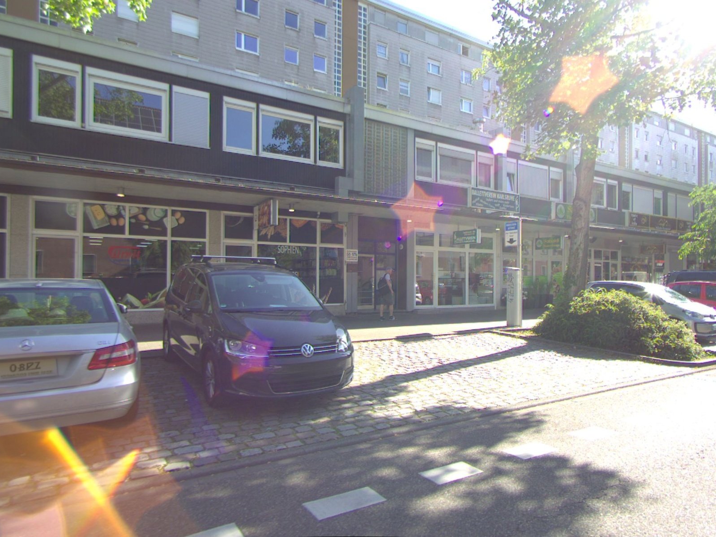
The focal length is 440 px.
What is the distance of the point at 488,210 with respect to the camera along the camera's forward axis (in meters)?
15.8

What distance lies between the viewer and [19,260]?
1050 centimetres

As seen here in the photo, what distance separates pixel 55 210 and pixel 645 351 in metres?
13.7

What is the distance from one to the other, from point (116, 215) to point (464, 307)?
1243 cm

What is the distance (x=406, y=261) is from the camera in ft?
54.4

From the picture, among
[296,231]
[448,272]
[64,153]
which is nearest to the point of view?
[64,153]

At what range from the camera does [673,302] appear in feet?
38.2

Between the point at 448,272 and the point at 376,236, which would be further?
the point at 448,272

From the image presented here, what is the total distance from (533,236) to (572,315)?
32.7ft

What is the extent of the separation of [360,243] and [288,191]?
7.05m

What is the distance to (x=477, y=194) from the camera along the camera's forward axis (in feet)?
51.9

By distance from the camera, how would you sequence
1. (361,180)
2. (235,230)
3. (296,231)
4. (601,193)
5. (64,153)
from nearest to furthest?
1. (64,153)
2. (235,230)
3. (296,231)
4. (361,180)
5. (601,193)

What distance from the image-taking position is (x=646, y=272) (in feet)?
84.9

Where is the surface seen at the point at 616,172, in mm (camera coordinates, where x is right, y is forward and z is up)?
(14073, 24165, 5038)

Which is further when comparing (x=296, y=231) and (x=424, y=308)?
(x=424, y=308)

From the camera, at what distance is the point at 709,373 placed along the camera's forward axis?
24.2 ft

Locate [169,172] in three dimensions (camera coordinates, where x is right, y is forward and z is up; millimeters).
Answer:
(-5256, 12238, 2577)

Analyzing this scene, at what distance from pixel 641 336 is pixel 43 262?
16.0 meters

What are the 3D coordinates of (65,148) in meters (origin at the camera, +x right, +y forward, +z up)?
(-7.34, 11.01, 2.90)

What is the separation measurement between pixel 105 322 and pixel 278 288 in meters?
3.48

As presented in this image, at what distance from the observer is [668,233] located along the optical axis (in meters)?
22.9

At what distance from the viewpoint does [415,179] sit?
55.2 ft

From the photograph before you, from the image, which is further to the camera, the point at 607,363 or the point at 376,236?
the point at 376,236
